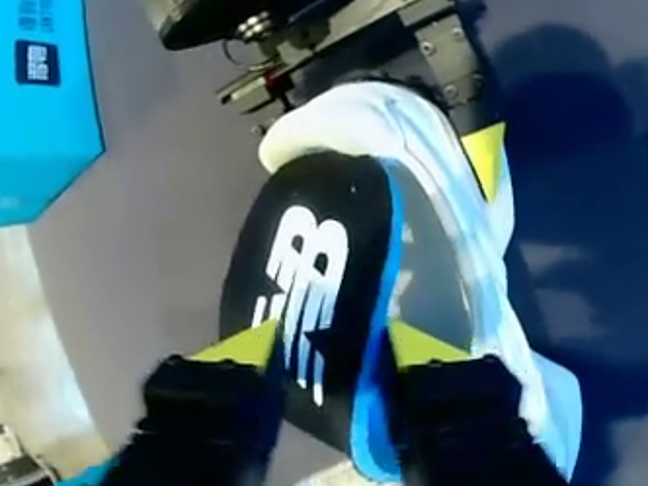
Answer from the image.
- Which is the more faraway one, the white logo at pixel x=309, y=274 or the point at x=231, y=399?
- The white logo at pixel x=309, y=274
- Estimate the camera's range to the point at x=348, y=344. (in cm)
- Approx. 11.2 cm
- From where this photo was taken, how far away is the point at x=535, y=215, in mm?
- Approx. 205 mm
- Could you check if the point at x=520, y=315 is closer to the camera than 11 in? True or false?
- True
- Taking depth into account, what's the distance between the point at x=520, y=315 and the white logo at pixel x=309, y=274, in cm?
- Approx. 15.4 cm
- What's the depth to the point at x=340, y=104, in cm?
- Approx. 13.5 cm
